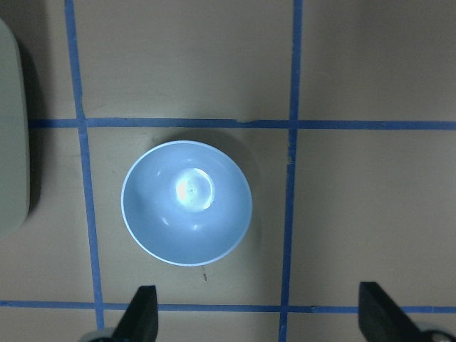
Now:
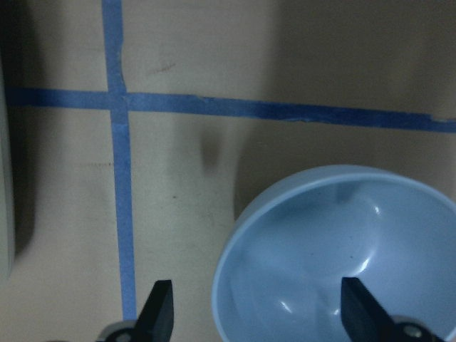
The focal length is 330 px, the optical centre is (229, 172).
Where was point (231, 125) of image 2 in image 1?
[137, 131]
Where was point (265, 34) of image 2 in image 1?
[147, 87]
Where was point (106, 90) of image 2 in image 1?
[75, 117]
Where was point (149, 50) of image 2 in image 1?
[94, 98]
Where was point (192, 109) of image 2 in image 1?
[117, 124]
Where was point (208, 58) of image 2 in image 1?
[122, 99]
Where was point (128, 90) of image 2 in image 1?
[86, 117]
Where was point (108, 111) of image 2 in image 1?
[77, 128]
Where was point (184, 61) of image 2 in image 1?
[111, 102]
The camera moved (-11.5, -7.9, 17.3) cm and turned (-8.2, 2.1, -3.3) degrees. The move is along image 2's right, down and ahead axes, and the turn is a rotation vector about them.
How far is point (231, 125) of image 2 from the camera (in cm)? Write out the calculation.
Match in image 1: (137, 131)
Lens distortion: small
Without the rotation = (137, 131) rotated by (8.2, -2.1, 3.3) degrees = (125, 75)
Parallax in x = 125 - 231 = -106 px
Pixels from centre = 125 - 229 = -104 px
Depth = (focal length · move right - pixels from centre · move ahead) / parallax = (330 · (-11.5) - (-104) · 17.3) / (-106) = (-3795 - (-1799.2)) / (-106) = -1995.8 / (-106) = 18.8 cm
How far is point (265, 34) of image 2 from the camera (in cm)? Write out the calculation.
Match in image 1: (147, 87)
Lens distortion: small
Without the rotation = (147, 87) rotated by (8.2, -2.1, 3.3) degrees = (136, 28)
Parallax in x = 136 - 265 = -129 px
Pixels from centre = 136 - 229 = -93 px
Depth = (focal length · move right - pixels from centre · move ahead) / parallax = (330 · (-11.5) - (-93) · 17.3) / (-129) = (-3795 - (-1608.9)) / (-129) = -2186.1 / (-129) = 16.9 cm
